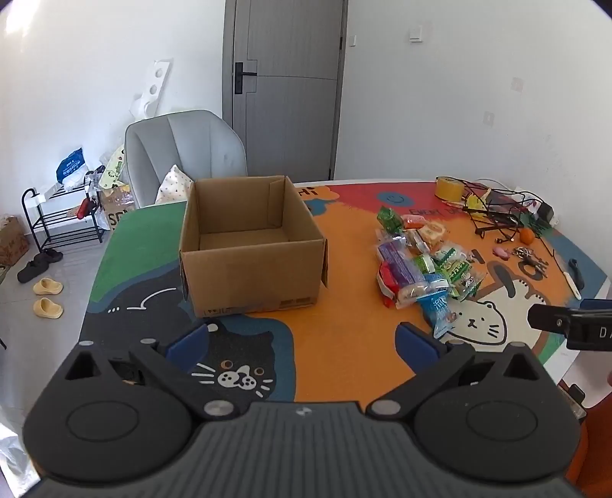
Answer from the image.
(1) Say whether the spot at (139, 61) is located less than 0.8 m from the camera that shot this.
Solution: no
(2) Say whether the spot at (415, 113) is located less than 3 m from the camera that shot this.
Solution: yes
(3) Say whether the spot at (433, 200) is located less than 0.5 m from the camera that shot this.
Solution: no
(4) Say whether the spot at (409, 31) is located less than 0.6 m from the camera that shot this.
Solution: no
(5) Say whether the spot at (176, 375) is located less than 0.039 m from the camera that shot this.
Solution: no
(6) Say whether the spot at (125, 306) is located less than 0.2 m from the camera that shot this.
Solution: no
